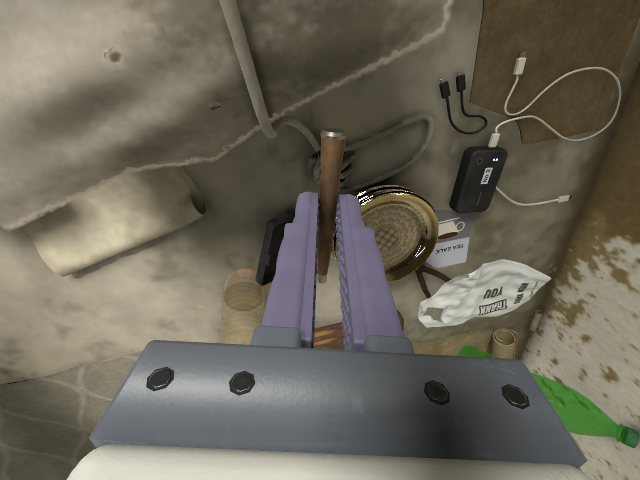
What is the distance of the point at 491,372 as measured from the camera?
0.060 meters

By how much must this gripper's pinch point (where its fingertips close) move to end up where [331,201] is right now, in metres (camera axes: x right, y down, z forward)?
(0.002, -0.002, -0.010)

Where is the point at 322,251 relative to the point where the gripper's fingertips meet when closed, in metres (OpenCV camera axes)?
(-0.003, 0.026, 0.008)

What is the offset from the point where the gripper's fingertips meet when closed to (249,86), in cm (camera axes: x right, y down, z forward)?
(-5.2, -8.4, 3.0)

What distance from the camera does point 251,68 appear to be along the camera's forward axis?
18.8 centimetres

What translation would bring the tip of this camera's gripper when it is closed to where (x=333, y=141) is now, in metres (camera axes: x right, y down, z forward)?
(0.002, -0.028, -0.028)

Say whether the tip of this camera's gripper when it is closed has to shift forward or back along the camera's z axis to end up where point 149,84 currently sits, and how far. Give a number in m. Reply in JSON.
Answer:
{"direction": "forward", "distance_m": 0.020}

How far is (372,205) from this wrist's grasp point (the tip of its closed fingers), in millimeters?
264

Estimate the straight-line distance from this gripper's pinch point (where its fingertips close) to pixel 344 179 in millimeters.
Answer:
271

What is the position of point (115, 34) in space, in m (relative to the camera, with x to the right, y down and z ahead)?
(-0.118, -0.119, 0.170)

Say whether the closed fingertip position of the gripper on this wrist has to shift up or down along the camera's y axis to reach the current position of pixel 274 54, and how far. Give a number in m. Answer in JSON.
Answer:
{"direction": "up", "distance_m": 0.103}

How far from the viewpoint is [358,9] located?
7.44 inches

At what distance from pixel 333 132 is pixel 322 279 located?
9.1 centimetres

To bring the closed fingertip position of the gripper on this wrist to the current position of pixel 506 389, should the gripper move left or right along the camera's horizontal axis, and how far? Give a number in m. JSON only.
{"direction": "right", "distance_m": 0.032}

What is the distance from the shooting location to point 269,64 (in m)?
0.196

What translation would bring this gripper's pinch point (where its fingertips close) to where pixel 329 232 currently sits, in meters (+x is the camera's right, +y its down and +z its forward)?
(0.001, 0.015, 0.001)

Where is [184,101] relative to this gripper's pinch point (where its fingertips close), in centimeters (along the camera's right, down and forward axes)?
(-9.6, -7.4, 3.1)

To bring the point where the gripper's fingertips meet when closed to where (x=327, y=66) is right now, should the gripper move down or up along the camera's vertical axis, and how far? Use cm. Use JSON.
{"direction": "up", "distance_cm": 10.4}
